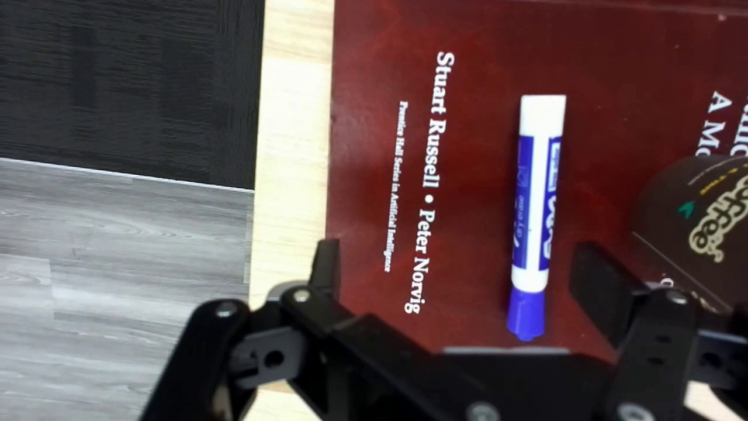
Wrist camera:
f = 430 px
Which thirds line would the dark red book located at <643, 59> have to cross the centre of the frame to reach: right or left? Left.
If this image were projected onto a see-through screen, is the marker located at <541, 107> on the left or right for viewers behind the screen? Left.
